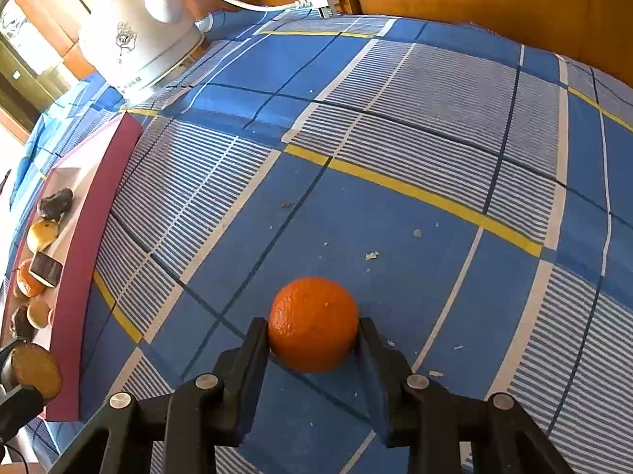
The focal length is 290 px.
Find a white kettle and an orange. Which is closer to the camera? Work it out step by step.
White kettle: at (140, 37), depth ≈ 23.9 cm
Orange: at (313, 315), depth ≈ 10.4 cm
Comparison: 10.4 < 23.9
Closer: orange
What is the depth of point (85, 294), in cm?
18.0
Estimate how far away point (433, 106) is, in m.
0.167
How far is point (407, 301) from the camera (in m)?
0.127
